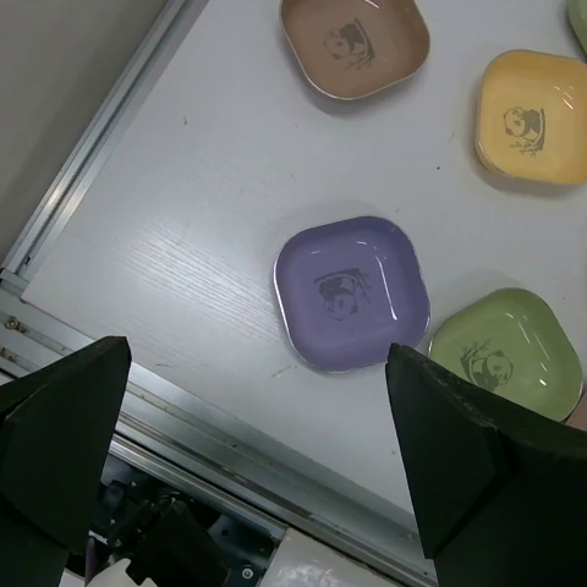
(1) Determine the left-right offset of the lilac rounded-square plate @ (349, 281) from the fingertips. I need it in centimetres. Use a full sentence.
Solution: With respect to the gripper tips, the lateral displacement of the lilac rounded-square plate @ (349, 281) is 8.2 cm right.
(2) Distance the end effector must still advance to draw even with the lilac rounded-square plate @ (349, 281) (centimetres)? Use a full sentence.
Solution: Along the tool axis, the lilac rounded-square plate @ (349, 281) sits beyond the tool tip by 24.9 cm.
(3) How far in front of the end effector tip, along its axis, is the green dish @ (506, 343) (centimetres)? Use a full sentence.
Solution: The axial distance from the jaws to the green dish @ (506, 343) is 20.5 cm.
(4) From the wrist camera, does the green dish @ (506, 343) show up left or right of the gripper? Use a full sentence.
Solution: In the photo, the green dish @ (506, 343) is found to the right of the gripper.
